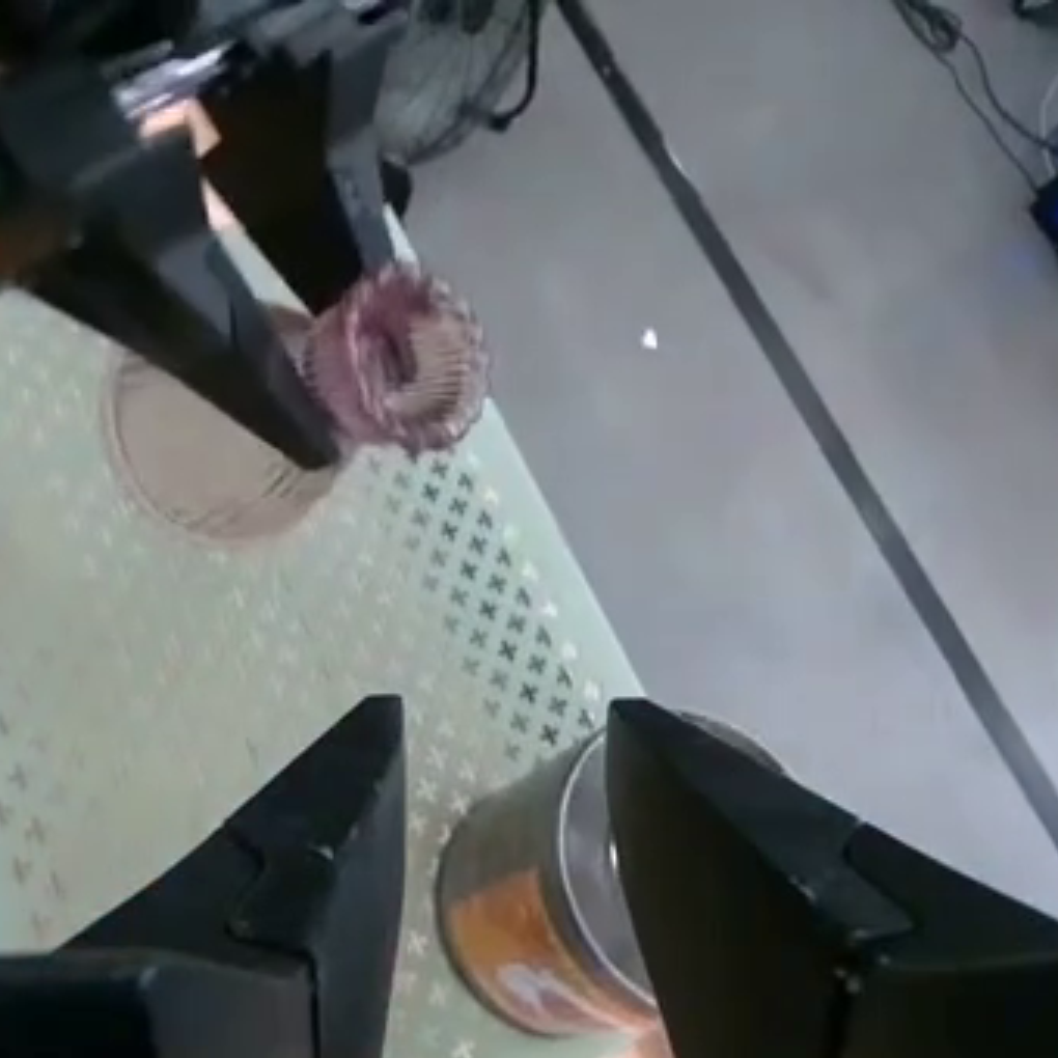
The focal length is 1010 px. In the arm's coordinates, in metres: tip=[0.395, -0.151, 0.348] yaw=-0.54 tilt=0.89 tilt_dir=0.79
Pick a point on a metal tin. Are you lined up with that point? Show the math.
Metal tin: pixel (580, 888)
Going straight down, the gripper lands at: (208, 1002)
Gap right in the image ≈ 0.062 m
Gap up in the image ≈ 0.008 m
Image right, in the arm's axes = (cos(yaw), sin(yaw)) = (cos(-0.54), sin(-0.54)) = (0.858, -0.514)
Image up, in the arm's axes = (-sin(yaw), cos(yaw)) = (0.514, 0.858)
Move = gap right × image right + gap up × image up = 0.062 × (0.858, -0.514) + 0.008 × (0.514, 0.858) = (0.057, -0.025) m
Target = tip + move = (0.395, -0.151) + (0.057, -0.025) = (0.452, -0.176) m
Length of the move = √(0.057² + (-0.025)²) = 0.062 m
Lined up (within 0.02 m)? 0.062 ≥ 0.02, so no
